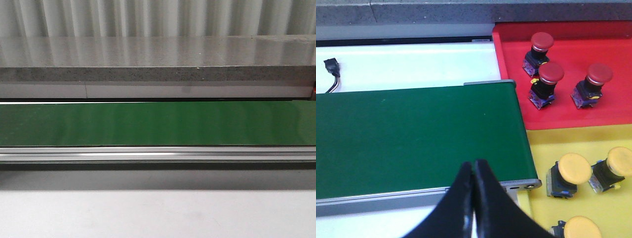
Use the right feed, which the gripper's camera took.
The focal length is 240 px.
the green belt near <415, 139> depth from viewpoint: 31.0 cm
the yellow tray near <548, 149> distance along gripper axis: 23.9 cm
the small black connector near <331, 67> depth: 44.7 cm
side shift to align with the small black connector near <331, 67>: 26.3 cm to the left
